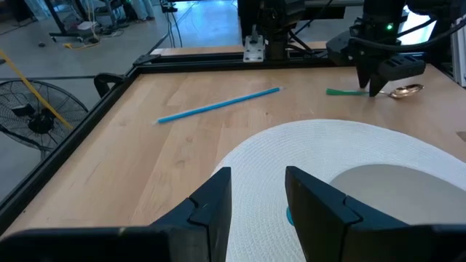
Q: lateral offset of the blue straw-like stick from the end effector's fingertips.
Left: 6.8 cm.

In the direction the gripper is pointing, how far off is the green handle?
38.8 cm.

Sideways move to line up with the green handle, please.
Right: 18.8 cm.

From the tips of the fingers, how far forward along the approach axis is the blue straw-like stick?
36.1 cm.

